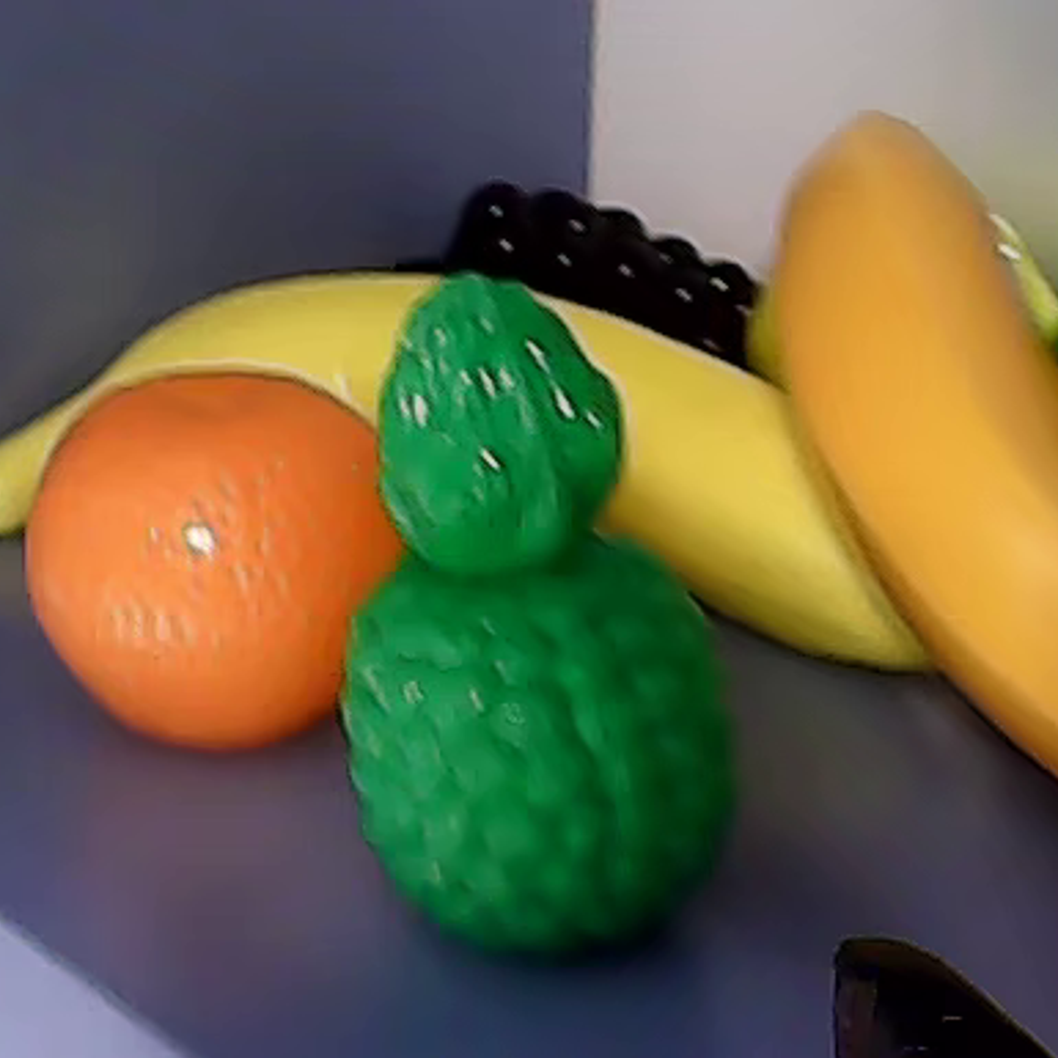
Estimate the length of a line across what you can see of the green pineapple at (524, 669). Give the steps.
Real size ~ 7.1 cm
Opposite edges: (451, 275), (577, 947)
Size in the image = sqrt((577 - 451)**2 + (947 - 275)**2) = 684 px
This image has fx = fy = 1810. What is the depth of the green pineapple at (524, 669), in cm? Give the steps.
Depth = focal length * real size / size in the image = 1810 * 7.1 / 684 = 18.8 cm
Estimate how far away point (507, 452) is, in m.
0.17
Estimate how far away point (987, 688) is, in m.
0.22
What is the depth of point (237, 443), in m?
0.23
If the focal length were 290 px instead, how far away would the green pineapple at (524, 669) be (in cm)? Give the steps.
Depth = focal length * real size / size in the image = 290 * 7.1 / 684 = 3.0 cm
